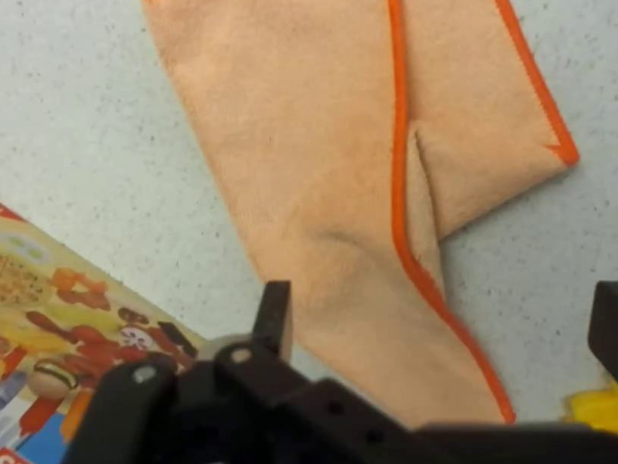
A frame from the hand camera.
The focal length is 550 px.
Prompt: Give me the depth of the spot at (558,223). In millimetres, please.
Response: 266 millimetres

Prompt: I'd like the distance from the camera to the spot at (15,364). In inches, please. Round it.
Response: 10 inches

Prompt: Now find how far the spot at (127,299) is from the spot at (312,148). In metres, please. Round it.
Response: 0.15 metres

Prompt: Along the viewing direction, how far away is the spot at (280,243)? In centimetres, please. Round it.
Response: 31 centimetres

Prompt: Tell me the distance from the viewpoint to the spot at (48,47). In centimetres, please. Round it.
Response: 30 centimetres

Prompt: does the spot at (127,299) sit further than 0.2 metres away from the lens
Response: yes

